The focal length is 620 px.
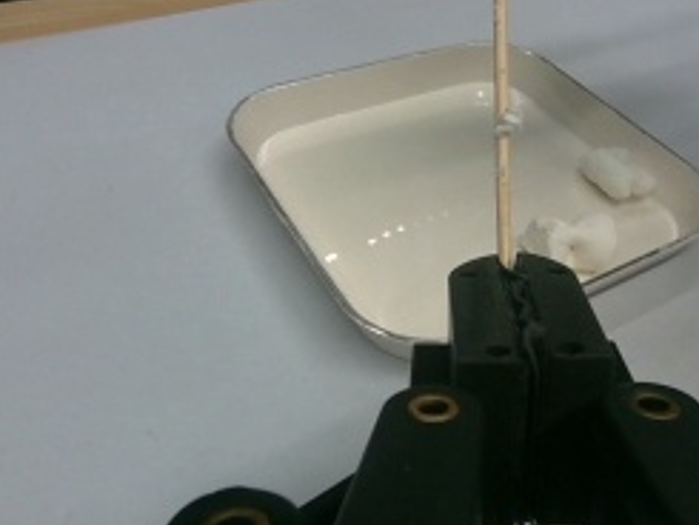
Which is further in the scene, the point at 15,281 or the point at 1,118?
the point at 1,118

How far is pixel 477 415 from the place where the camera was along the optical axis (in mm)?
69

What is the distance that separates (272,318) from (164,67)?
6.79 inches

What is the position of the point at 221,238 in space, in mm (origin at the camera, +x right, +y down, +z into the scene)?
(-45, -8, 235)

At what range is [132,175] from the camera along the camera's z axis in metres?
0.262

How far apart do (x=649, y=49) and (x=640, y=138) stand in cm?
12.1

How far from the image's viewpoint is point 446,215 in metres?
0.237

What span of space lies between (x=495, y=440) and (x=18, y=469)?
0.482ft

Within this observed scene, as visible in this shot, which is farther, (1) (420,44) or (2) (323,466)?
(1) (420,44)

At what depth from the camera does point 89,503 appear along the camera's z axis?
16.7cm

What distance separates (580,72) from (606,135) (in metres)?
0.072

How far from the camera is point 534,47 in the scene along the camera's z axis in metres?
0.333

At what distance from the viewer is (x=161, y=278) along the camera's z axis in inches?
8.73

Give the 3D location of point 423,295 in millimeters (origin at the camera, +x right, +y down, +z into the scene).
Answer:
(26, 11, 209)

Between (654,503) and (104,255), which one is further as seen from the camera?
(104,255)

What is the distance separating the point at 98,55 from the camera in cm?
33.1

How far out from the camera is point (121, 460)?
175 millimetres

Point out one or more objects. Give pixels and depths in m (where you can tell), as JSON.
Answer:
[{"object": "thin wooden skewer", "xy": [500, 75]}, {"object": "tray", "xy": [372, 172], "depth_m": 0.256}]
